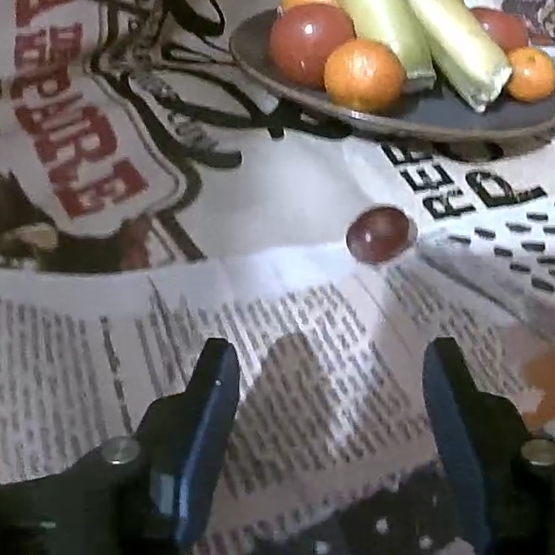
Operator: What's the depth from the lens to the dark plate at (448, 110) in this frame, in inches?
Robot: 10.9 in or so.
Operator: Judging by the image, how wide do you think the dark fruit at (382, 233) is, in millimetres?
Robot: I'd estimate 25 mm.
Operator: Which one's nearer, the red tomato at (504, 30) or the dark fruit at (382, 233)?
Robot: The nearer one is the dark fruit.
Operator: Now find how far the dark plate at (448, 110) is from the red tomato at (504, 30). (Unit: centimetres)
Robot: Somewhere around 7.1 cm.
